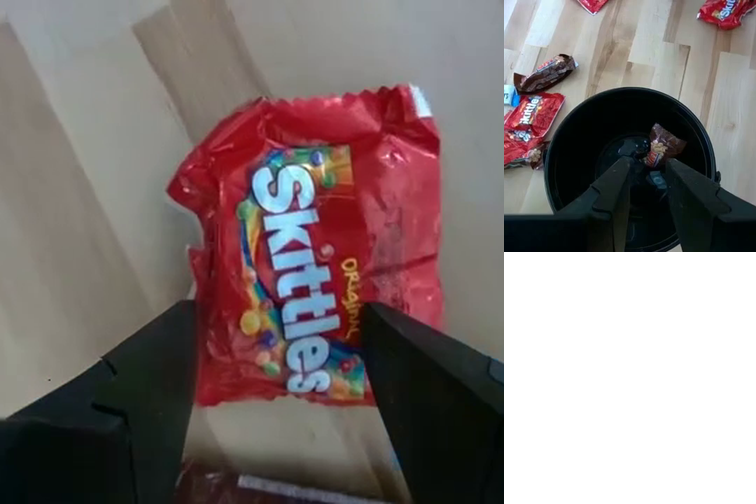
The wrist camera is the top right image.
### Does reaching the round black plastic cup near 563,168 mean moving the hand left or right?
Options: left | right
left

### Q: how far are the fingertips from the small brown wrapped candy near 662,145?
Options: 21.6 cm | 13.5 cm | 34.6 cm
13.5 cm

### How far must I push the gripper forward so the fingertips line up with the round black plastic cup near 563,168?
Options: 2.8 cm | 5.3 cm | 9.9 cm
9.9 cm

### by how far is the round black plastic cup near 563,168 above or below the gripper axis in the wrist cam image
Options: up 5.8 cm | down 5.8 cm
down 5.8 cm

